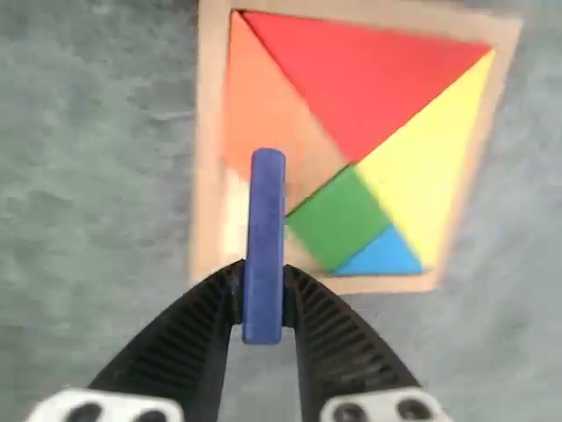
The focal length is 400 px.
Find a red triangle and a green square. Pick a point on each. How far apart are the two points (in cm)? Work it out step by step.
Red triangle: at (363, 79), depth ≈ 15.3 cm
Green square: at (340, 219), depth ≈ 17.0 cm
Offset across the image ≈ 5.4 cm
Depth offset = 17.0 - 15.3 = 1.7 cm
Straight-line distance = √(offset across the image² + depth offset²) = √(5.4² + 1.7²) = 5.7 cm
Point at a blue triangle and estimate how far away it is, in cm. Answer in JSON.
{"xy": [387, 255], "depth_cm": 18.5}
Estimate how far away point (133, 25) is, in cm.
12.8
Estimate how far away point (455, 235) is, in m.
0.202
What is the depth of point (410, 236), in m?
0.186
